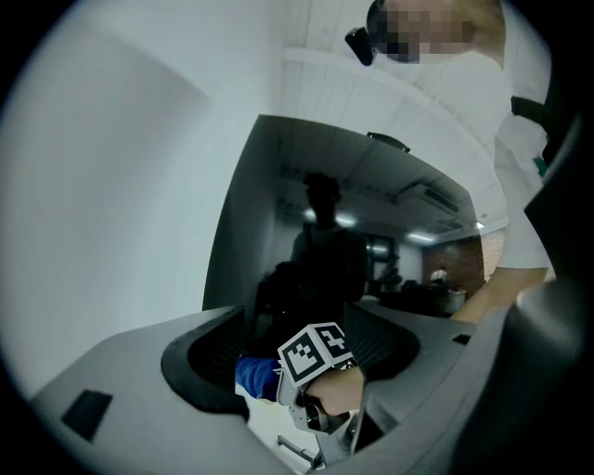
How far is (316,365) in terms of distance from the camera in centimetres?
13.3

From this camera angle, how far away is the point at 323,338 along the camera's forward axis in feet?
0.533

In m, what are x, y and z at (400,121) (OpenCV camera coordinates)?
(1.200, -1.319, 1.135)

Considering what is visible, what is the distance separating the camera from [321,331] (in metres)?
0.174

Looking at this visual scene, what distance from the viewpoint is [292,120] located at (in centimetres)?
38.3

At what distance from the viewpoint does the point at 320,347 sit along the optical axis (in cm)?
14.7

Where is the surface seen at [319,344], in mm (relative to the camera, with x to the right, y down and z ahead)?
(29, 139, 150)

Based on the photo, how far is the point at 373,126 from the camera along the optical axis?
4.282 feet

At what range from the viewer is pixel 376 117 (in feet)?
3.874

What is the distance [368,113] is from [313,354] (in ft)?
6.491

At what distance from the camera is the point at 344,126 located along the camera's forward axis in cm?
140.1

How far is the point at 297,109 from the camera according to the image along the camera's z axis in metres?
1.264

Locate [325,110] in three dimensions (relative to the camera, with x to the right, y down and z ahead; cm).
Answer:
(31.3, -138.4, 124.0)
